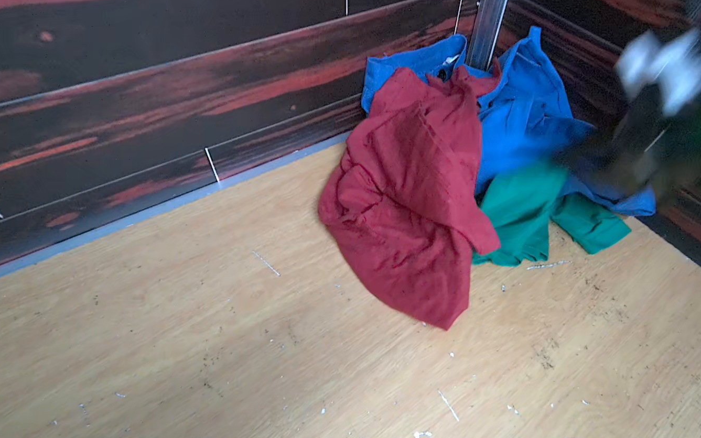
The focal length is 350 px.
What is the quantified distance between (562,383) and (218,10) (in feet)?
1.689

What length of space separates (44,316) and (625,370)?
0.620 metres

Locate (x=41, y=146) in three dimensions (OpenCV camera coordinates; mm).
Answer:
(-314, -66, 389)

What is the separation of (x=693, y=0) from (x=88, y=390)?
2.487 ft

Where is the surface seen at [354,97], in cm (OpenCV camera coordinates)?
(0.9, -17.6, 57.6)

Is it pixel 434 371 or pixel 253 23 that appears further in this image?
pixel 253 23

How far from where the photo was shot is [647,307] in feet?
1.284

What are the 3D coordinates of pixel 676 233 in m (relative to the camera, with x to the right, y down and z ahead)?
(0.456, 0.020, 0.464)

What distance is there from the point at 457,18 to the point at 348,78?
220 mm

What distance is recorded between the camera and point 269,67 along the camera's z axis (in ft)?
1.557

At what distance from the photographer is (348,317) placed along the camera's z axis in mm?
382

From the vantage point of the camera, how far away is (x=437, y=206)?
37.9 centimetres

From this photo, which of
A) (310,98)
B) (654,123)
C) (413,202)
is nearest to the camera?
(654,123)

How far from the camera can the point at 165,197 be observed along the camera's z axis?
19.60 inches

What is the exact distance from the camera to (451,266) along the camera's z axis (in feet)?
1.191

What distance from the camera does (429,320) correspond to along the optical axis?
14.38 inches

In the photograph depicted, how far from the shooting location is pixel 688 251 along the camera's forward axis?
457mm

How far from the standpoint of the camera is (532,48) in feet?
1.799

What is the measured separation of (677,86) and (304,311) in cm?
37.8

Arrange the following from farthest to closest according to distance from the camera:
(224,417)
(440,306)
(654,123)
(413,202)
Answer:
1. (413,202)
2. (440,306)
3. (224,417)
4. (654,123)

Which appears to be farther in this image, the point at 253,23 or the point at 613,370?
the point at 253,23

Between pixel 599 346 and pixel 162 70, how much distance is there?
55.4 cm
